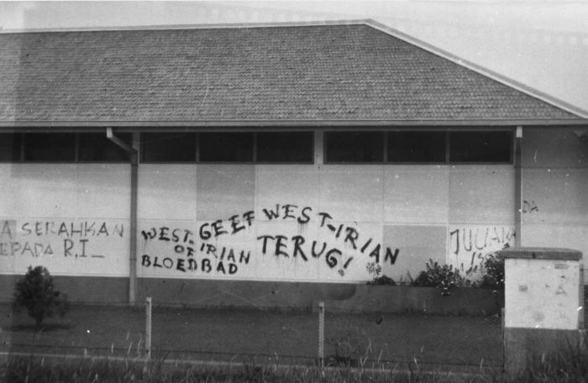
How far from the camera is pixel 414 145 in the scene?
12570 millimetres

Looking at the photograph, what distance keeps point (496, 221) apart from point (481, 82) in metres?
2.45

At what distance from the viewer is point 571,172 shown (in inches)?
478

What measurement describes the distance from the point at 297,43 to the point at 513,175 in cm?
506

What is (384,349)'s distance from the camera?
29.3 feet

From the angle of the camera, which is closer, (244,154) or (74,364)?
(74,364)

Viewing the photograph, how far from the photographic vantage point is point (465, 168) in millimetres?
12461

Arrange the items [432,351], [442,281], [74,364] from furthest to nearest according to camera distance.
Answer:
[442,281] → [432,351] → [74,364]

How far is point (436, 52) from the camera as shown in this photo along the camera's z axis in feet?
44.6

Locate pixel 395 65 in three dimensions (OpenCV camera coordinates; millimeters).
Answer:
(1889, -2343, 13445)

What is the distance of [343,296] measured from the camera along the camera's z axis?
1265 cm

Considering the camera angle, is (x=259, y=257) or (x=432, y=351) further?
(x=259, y=257)

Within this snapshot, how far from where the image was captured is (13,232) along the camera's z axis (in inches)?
530

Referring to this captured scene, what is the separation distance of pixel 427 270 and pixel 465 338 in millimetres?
2794

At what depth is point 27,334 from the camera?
9.91 meters

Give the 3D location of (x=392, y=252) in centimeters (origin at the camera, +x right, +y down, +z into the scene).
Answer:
(173, 107, 1265)

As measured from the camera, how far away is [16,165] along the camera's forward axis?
13.5 metres

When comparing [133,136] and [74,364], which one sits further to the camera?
[133,136]

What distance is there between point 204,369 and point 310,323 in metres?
4.21

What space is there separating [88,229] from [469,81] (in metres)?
7.40

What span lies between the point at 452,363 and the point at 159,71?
8498 mm

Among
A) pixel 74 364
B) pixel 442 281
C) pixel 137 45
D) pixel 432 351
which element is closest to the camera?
pixel 74 364

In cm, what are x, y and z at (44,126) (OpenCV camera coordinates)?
(-433, -113, 1253)
